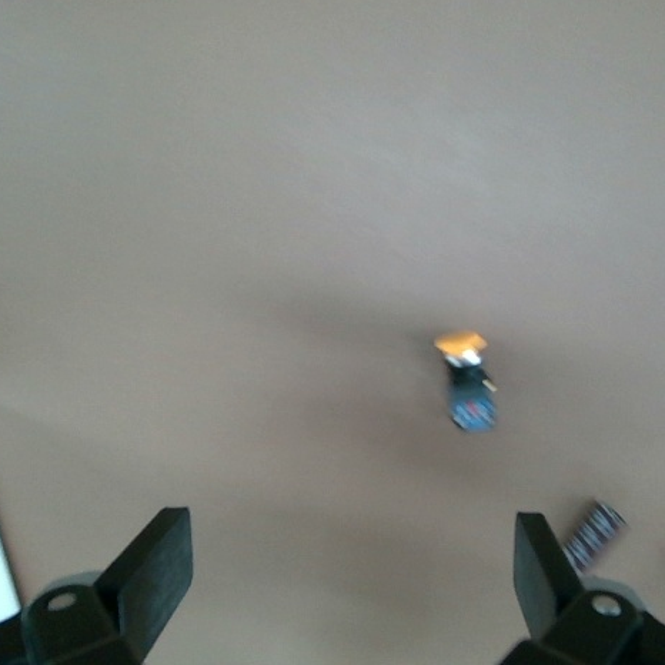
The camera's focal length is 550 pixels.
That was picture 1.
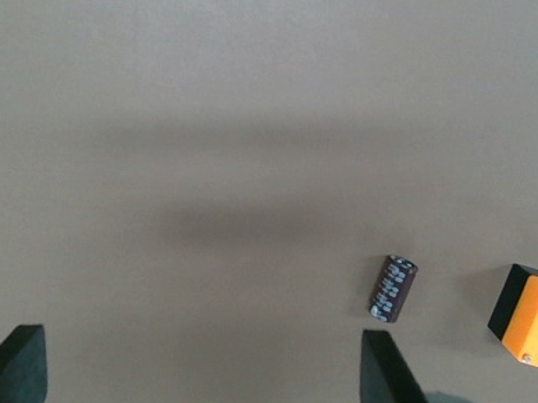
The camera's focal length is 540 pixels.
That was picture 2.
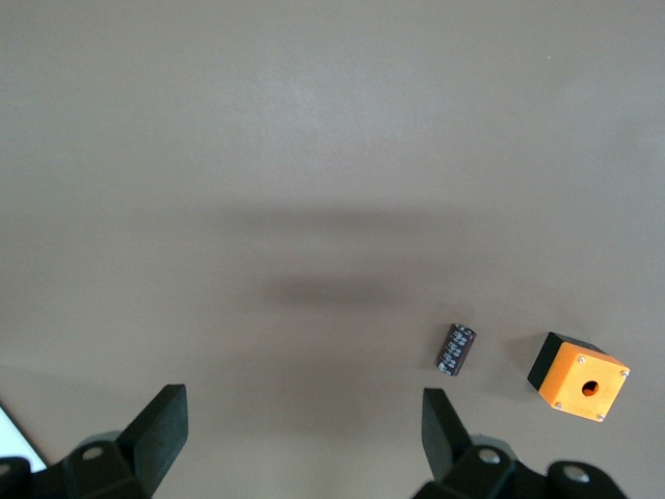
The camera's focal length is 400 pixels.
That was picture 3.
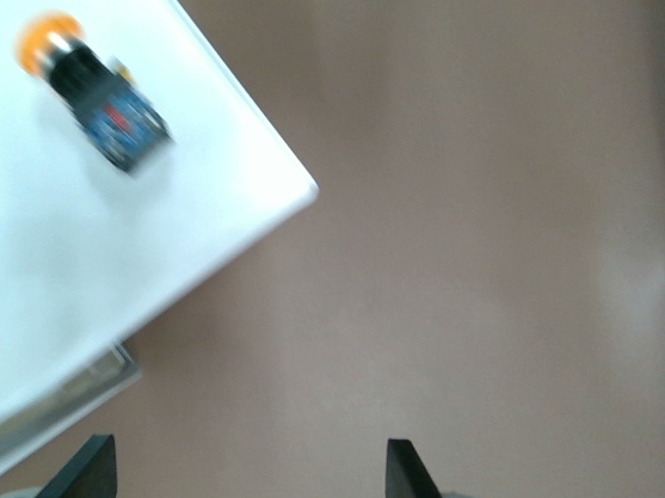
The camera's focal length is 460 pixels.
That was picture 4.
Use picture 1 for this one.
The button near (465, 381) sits 12.5 inches from the gripper's fingertips.
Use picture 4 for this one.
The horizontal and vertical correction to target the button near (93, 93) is 3.4 inches left and 5.7 inches up.
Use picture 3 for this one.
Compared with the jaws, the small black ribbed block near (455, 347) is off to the right.
